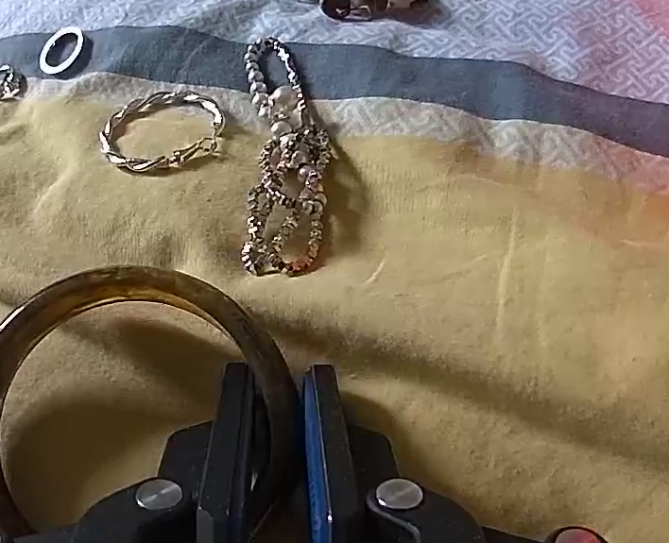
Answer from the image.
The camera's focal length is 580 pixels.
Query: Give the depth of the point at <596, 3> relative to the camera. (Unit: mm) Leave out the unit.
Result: 178
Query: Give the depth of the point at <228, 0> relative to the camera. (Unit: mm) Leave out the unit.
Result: 198
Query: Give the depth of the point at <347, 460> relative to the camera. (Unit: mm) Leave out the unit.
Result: 91
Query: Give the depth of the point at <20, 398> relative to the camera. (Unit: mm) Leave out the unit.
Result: 124
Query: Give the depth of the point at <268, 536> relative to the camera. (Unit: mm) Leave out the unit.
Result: 108
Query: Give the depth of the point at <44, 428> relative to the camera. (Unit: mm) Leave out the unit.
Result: 121
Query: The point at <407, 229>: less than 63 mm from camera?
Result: No.
